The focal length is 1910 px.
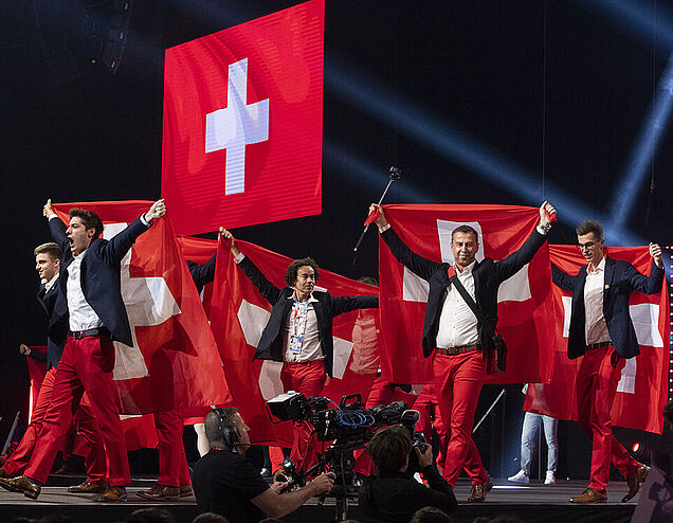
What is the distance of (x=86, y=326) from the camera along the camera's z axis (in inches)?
433

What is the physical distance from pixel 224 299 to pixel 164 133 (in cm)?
514

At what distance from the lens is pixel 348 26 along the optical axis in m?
18.5

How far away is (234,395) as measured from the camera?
46.5 feet

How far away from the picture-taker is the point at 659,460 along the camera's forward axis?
7.01 metres

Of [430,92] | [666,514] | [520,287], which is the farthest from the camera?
[430,92]

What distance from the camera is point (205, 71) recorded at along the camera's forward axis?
18.9m

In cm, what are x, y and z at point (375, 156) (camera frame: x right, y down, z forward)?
(37, -100, 1819)

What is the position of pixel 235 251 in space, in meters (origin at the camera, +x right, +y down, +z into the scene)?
(-0.77, -0.08, 14.50)

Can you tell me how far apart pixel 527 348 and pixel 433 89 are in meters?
5.41

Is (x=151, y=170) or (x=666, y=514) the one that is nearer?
(x=666, y=514)

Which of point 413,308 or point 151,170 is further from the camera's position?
point 151,170

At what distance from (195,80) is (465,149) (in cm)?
288

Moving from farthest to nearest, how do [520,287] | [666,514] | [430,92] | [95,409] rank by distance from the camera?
1. [430,92]
2. [520,287]
3. [95,409]
4. [666,514]

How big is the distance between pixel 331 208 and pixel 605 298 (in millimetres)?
6246

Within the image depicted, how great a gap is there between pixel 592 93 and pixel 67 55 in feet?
16.8

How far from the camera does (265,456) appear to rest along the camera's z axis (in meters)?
18.2

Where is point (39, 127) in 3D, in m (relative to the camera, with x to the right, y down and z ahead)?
(-2.95, -1.33, 18.98)

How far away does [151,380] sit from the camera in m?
12.3

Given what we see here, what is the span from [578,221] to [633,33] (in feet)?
6.00

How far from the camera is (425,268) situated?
1268 centimetres

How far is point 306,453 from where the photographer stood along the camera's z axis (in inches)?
459
